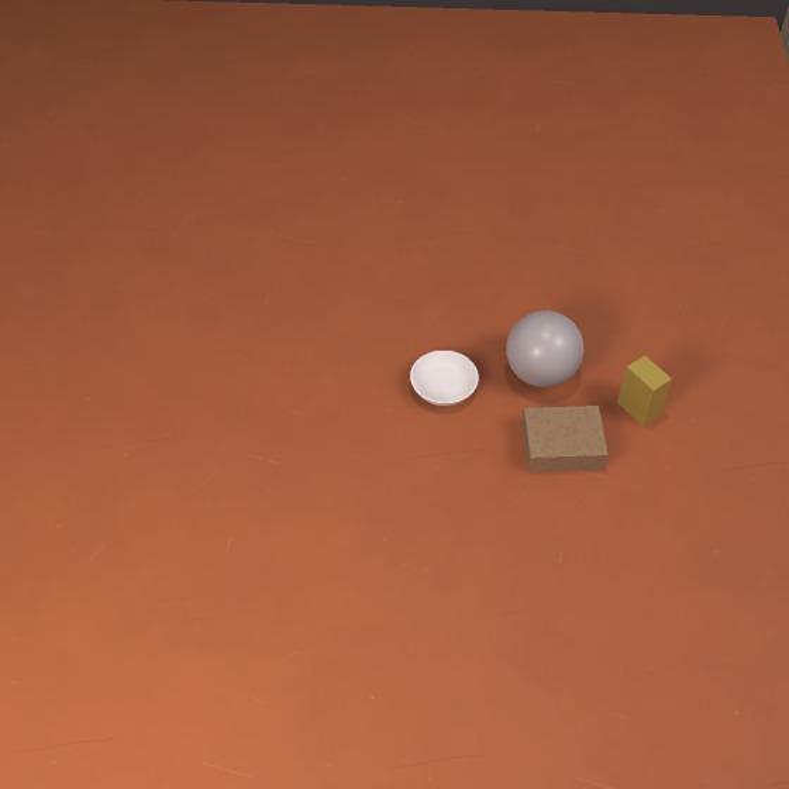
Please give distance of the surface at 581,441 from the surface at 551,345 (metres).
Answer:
0.084 m
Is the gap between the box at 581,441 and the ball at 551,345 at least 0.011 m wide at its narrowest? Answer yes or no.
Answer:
Yes
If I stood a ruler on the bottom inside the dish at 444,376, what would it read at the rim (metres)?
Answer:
0.013 m
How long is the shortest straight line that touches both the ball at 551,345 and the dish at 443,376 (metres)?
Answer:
0.028 m
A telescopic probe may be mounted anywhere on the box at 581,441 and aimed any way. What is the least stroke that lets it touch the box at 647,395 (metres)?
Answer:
0.029 m
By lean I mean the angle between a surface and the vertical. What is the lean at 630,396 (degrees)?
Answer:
0 deg
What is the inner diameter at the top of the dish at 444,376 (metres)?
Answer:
0.057 m
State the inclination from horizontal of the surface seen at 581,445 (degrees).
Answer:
0 deg
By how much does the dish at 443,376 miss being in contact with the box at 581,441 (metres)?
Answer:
0.047 m
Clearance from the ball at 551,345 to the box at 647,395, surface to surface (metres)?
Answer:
0.039 m
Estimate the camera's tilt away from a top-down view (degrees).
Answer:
38 deg
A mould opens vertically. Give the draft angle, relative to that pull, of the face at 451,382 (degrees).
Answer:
90 deg
